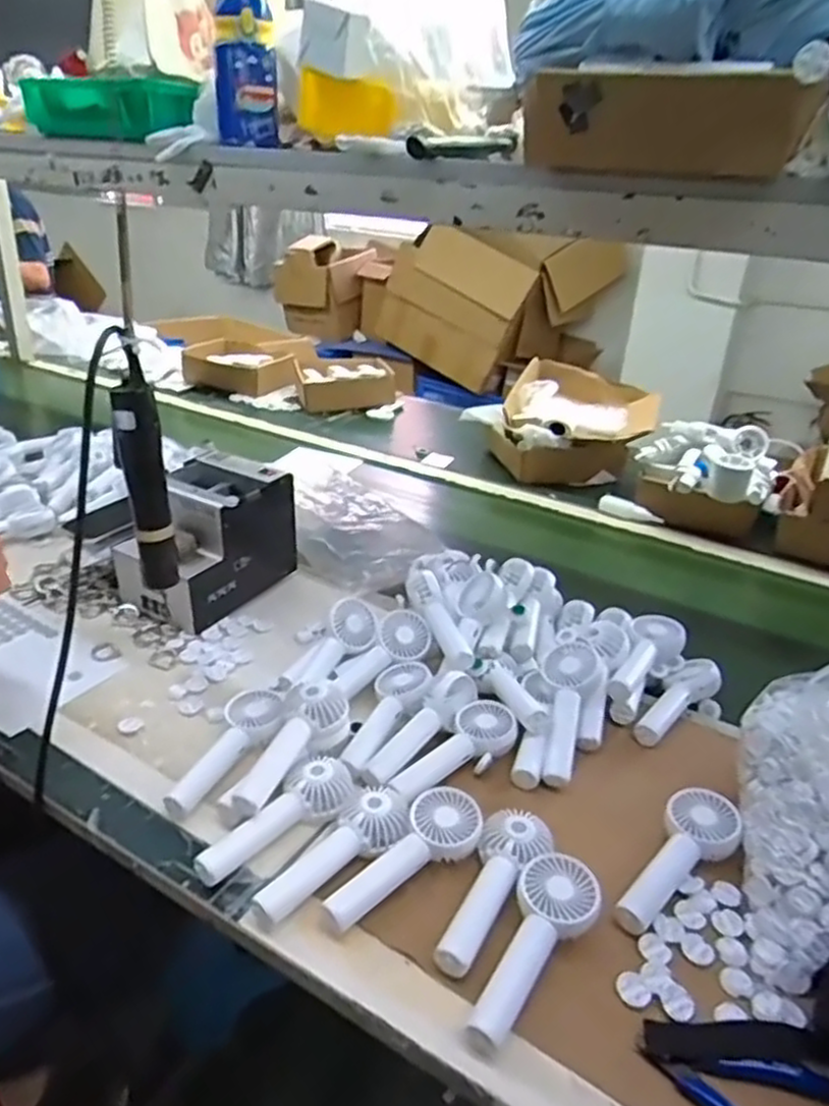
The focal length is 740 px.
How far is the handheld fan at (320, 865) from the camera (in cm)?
57.5
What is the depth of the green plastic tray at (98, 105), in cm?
92.8
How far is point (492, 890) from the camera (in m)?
0.539
